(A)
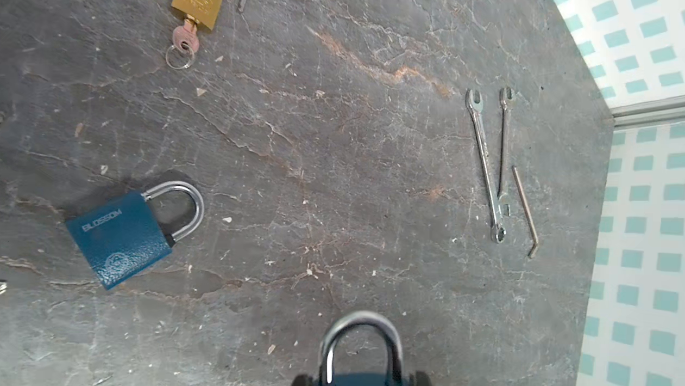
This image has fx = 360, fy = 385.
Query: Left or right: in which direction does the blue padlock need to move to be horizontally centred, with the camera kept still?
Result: right
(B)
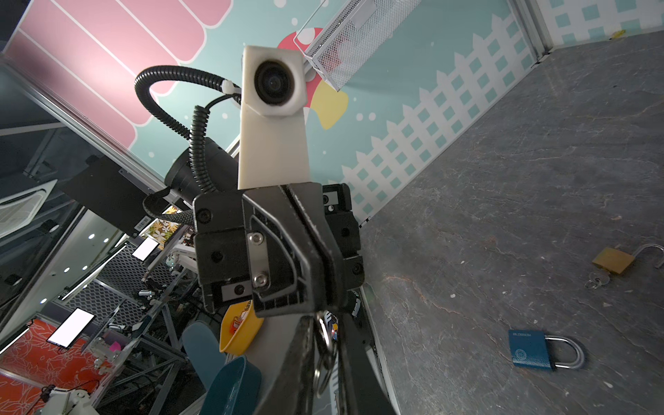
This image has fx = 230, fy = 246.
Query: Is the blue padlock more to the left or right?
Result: right
